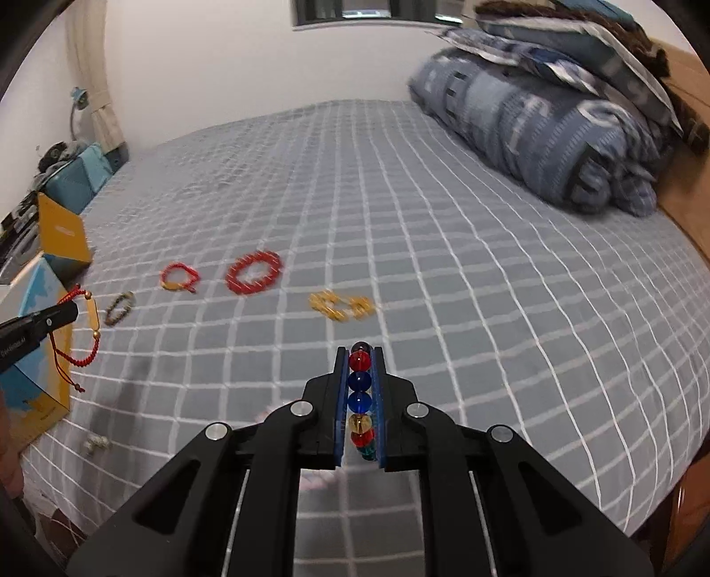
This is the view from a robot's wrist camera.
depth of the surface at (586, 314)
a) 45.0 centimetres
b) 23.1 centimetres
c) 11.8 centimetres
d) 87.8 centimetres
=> b
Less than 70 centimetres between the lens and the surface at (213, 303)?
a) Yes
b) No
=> a
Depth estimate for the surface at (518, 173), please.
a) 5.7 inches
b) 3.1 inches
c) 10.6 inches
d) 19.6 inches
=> d
